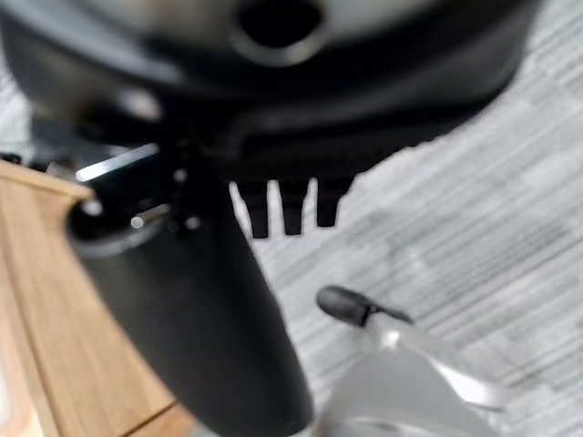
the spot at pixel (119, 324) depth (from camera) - 8.7 cm.
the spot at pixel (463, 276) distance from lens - 55.8 cm.
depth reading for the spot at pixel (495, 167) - 56.0 cm.
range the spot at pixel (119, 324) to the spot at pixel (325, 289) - 51.2 cm.
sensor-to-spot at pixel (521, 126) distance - 55.2 cm.
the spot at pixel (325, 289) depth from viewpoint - 57.4 cm.
